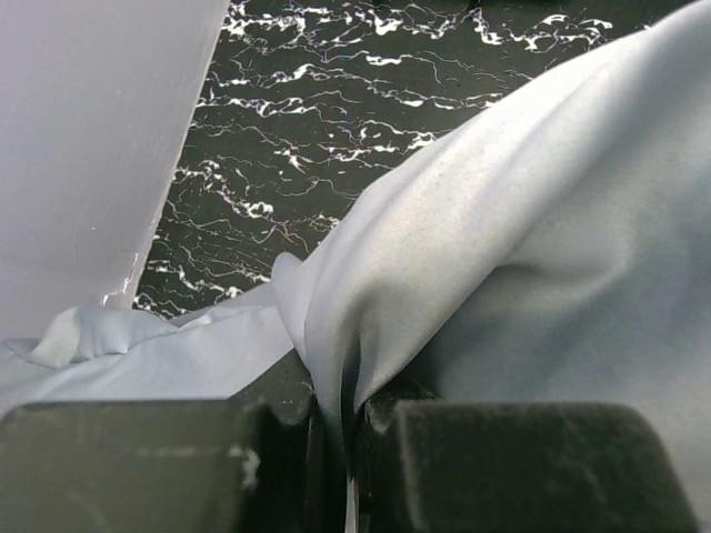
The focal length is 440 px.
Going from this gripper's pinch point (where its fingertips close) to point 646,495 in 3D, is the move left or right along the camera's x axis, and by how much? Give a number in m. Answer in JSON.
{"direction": "right", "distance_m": 0.022}

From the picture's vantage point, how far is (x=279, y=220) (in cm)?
62.4

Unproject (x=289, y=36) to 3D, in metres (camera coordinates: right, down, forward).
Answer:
(-0.090, -0.360, 0.667)

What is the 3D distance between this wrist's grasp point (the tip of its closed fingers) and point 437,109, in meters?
0.492

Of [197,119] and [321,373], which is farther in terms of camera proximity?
[197,119]

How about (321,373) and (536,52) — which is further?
(536,52)

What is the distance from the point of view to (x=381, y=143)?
588mm

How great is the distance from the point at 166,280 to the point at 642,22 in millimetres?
718

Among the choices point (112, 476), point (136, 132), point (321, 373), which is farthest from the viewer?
point (136, 132)

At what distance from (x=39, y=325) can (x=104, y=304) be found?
95 mm

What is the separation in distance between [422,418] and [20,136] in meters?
0.645

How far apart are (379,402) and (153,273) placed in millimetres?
690

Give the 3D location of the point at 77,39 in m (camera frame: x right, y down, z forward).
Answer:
(-0.338, -0.288, 0.538)

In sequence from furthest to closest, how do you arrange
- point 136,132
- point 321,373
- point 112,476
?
point 136,132, point 321,373, point 112,476

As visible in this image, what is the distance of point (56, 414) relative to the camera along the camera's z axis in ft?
0.108

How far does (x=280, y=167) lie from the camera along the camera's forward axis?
0.637 metres

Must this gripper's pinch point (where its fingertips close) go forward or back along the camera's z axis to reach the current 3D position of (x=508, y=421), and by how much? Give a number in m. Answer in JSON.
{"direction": "back", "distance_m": 0.117}

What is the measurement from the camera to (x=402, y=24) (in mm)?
603

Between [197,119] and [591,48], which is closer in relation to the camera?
[591,48]

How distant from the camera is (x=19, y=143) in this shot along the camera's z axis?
0.514m

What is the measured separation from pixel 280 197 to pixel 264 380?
562 millimetres

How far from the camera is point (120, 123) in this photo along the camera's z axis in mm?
614

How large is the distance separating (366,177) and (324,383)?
524 mm

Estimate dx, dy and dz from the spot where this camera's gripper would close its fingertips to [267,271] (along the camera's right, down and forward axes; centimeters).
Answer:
(-11.2, -1.6, 47.0)

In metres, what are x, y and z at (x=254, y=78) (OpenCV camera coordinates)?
(-0.145, -0.299, 0.677)

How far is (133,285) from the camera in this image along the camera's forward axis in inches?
27.44

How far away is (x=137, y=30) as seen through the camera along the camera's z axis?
599mm
